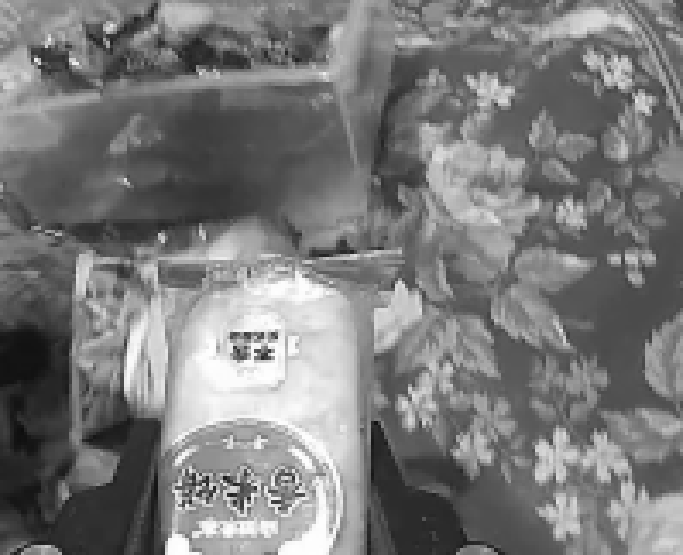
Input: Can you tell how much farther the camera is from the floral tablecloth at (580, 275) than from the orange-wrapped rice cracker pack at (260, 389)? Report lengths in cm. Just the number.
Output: 11.8
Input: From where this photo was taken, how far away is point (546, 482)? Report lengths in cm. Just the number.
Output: 17.3
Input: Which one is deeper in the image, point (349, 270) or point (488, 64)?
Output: point (488, 64)
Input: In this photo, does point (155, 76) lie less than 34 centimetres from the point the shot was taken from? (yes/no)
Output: Yes
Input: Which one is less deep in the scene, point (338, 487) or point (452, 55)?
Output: point (338, 487)
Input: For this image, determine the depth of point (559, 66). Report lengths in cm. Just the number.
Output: 27.8
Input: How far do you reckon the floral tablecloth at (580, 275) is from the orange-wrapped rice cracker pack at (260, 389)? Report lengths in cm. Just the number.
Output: 15.6
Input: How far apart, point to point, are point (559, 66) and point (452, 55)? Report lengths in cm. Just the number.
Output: 6.1
